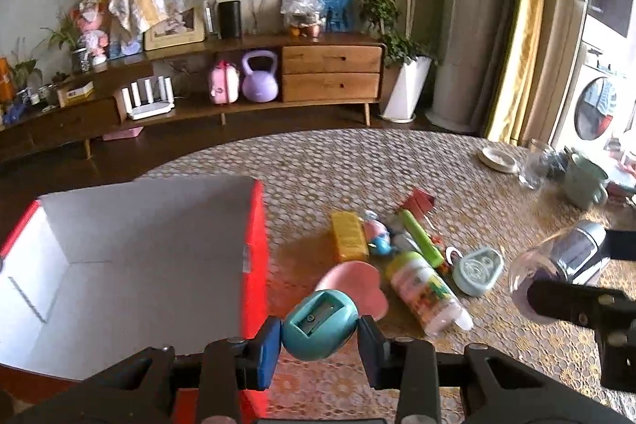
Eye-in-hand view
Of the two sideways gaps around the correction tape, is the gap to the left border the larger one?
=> yes
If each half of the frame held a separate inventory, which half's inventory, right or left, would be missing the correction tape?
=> left
